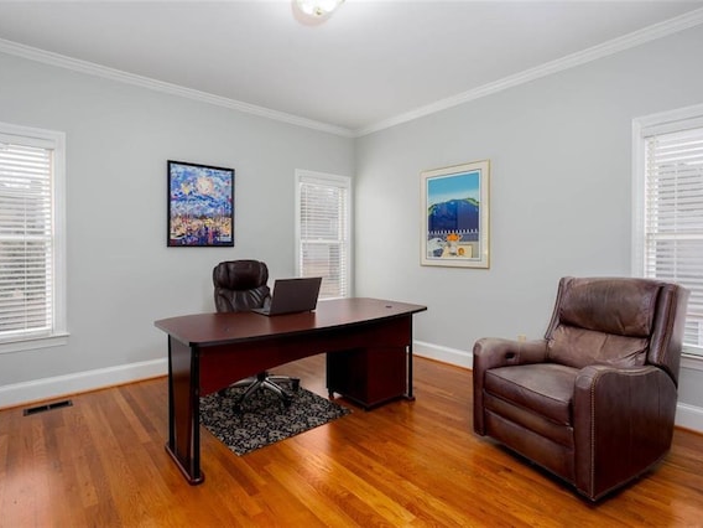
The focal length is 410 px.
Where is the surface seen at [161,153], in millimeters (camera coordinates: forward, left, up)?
(3709, 1723, 1004)

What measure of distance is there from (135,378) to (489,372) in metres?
2.97

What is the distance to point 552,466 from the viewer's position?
2078mm

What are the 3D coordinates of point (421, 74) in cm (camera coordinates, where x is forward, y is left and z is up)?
(353, -60, 162)

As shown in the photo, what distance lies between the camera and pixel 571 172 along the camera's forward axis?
3.29 metres

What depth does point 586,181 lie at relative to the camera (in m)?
3.20

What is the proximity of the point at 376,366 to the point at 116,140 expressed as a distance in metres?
2.86

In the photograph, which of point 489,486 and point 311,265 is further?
point 311,265

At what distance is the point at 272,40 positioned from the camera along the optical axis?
2913mm

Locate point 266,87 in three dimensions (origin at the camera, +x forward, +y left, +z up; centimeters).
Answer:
(377, 78, 162)

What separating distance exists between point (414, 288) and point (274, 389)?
6.69ft

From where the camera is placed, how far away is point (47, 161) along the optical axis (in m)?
3.17

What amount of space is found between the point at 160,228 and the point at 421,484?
3.02m

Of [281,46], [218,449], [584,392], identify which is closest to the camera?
[584,392]

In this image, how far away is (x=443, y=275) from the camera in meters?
4.25

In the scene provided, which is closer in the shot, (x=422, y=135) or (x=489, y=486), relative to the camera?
(x=489, y=486)

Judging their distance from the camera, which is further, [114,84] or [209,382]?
[114,84]

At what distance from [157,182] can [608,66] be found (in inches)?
149

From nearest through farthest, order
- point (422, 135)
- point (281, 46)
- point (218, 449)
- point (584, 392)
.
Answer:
point (584, 392) → point (218, 449) → point (281, 46) → point (422, 135)

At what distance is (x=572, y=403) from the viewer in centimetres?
197

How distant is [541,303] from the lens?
3.50m

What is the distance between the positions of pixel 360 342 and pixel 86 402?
7.14 ft

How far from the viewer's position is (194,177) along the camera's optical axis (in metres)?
3.88
